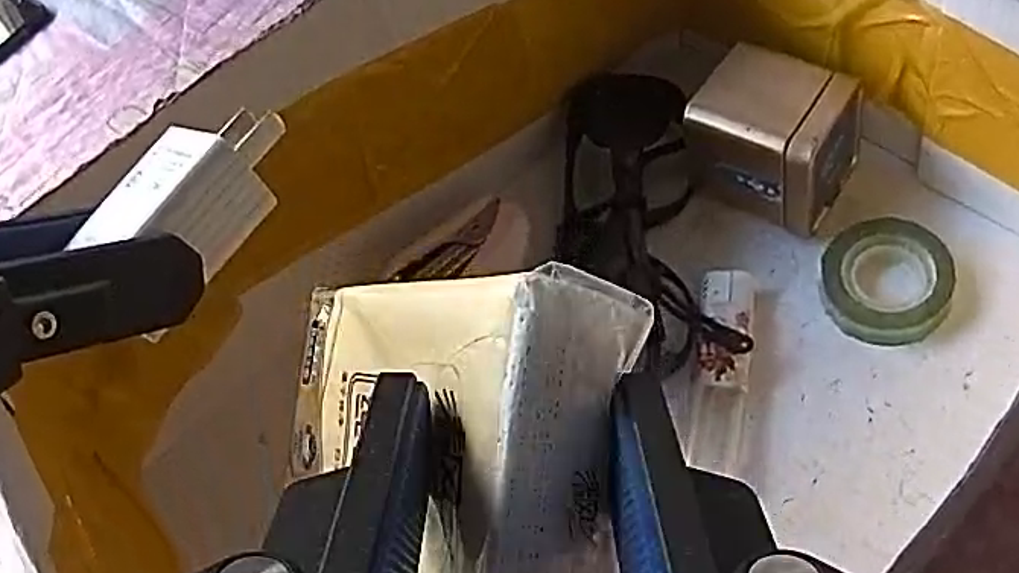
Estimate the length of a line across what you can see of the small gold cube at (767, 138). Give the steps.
True size ≈ 5.5 cm
Edges: (738, 198), (807, 62)
Apparent size = sqrt((807 - 738)^2 + (198 - 62)^2) = 153 px
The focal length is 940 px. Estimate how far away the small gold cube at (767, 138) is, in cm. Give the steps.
Depth = focal length * true size / apparent size = 940 * 5.5 / 153 = 33.8 cm
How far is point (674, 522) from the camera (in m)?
0.088
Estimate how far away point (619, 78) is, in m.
0.382
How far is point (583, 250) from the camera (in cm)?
33.6
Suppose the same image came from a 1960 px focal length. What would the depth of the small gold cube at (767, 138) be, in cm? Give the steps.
Depth = focal length * true size / apparent size = 1960 * 5.5 / 153 = 70.5 cm
